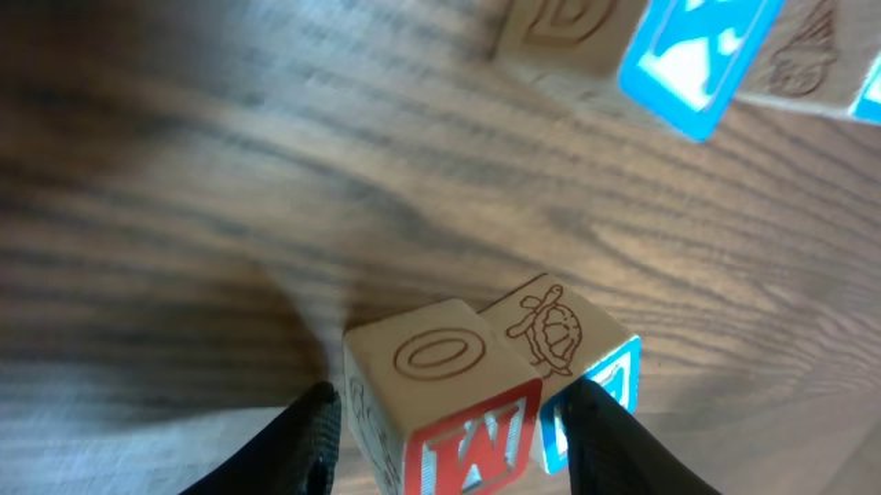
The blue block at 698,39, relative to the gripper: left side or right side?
Right
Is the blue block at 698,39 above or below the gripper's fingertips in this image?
Above
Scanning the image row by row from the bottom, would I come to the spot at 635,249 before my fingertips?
No
